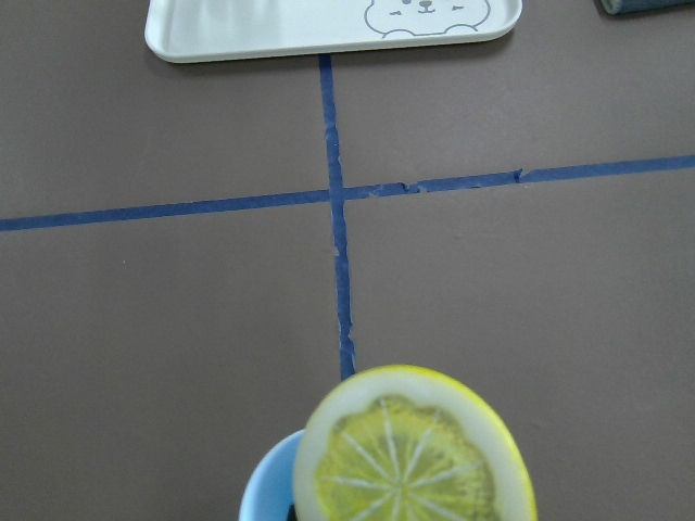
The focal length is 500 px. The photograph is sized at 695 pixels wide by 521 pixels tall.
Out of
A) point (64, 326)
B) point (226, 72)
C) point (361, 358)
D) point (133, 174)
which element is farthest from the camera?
point (226, 72)

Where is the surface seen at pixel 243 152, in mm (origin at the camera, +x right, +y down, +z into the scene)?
(-79, -80, 376)

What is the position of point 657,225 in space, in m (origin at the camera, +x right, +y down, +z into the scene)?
(0.205, -0.022, 0.332)

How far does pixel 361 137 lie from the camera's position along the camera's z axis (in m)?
0.374

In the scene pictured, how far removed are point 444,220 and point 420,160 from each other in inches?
2.02

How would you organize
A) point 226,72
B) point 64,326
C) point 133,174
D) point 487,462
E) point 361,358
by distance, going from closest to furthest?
point 487,462 < point 361,358 < point 64,326 < point 133,174 < point 226,72

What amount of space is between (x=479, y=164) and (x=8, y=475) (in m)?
0.362

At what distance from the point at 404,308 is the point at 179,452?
16.1 centimetres

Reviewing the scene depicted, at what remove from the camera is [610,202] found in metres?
0.341

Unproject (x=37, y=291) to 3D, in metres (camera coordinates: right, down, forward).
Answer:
(-0.214, 0.022, 0.344)

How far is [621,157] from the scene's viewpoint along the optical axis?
1.158 ft

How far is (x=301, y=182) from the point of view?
1.189ft

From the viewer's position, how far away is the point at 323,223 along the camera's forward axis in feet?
1.145

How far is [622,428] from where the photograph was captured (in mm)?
287

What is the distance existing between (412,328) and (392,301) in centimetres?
2.2

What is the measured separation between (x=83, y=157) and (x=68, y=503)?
24.2cm

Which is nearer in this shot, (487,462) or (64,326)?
(487,462)

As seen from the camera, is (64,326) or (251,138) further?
(251,138)

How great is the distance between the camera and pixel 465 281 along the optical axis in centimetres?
32.6

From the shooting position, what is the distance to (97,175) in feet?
1.236

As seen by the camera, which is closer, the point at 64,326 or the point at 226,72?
the point at 64,326

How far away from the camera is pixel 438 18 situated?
41.0cm

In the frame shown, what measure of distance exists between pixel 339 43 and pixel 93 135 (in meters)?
0.205
